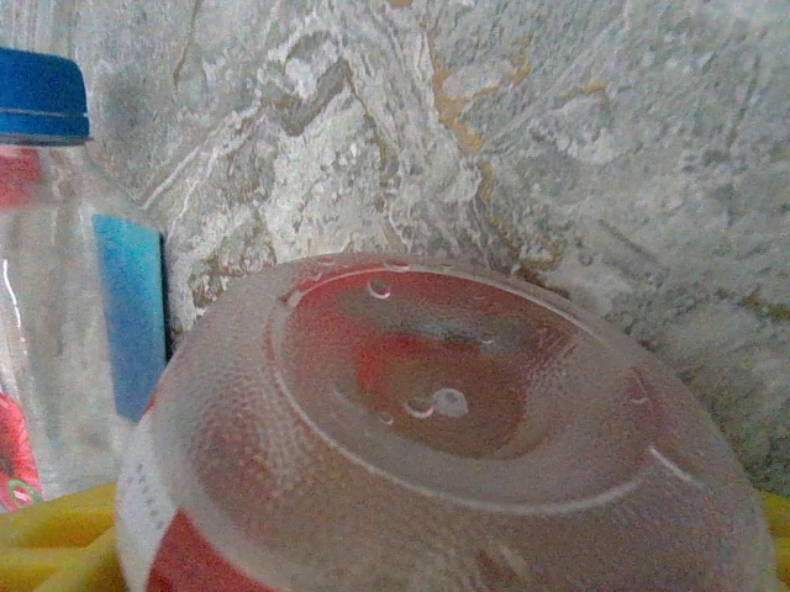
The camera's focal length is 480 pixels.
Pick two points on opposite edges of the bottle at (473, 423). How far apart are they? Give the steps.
True size ~ 7.9 cm
Endpoints: (140, 423), (712, 423)
Size in pixels = 712 - 140 = 572 px
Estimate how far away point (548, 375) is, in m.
0.07
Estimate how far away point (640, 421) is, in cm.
6.5
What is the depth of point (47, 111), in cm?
13.3
